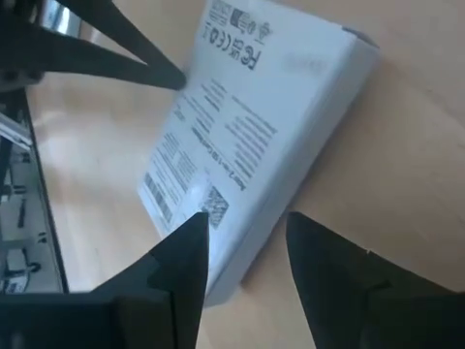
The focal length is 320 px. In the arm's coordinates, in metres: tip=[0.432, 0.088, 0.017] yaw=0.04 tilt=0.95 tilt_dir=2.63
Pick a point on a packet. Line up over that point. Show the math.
Packet: at (239, 276)
Where the gripper would land: (261, 226)
Offset right in the picture: about -0.019 m
Offset up in the picture: about -0.022 m
Picture right, in the arm's axes = (cos(yaw), sin(yaw)) = (cos(0.04), sin(0.04)) = (0.999, 0.040)
Picture up, in the arm's axes = (-sin(yaw), cos(yaw)) = (-0.040, 0.999)
Move = offset right * picture right + offset up * picture up = -0.019 * (0.999, 0.040) + (-0.022) * (-0.040, 0.999) = (-0.018, -0.023) m
New position = tip + move = (0.432, 0.088) + (-0.018, -0.023) = (0.414, 0.065) m
Distance to move = sqrt((-0.018)^2 + (-0.023)^2) = 0.029 m
Lined up before moving (within 0.02 m)? 0.029 >= 0.02, so no
